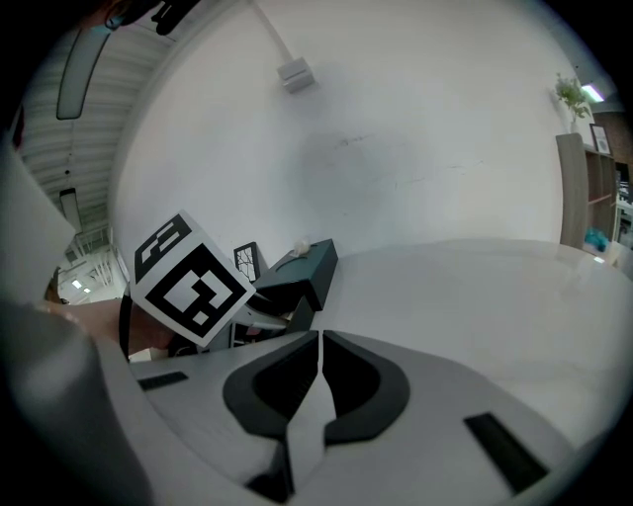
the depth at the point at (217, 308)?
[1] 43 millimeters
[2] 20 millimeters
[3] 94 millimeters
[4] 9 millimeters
3
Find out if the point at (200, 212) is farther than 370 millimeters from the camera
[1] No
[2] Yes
2
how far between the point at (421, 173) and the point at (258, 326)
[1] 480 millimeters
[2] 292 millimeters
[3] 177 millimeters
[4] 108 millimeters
1
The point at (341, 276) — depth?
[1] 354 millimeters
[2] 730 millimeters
1
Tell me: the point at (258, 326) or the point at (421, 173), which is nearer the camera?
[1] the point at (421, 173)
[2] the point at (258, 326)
2
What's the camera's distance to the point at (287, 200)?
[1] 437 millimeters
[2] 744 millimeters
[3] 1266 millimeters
1
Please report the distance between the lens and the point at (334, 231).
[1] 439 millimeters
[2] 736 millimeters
1
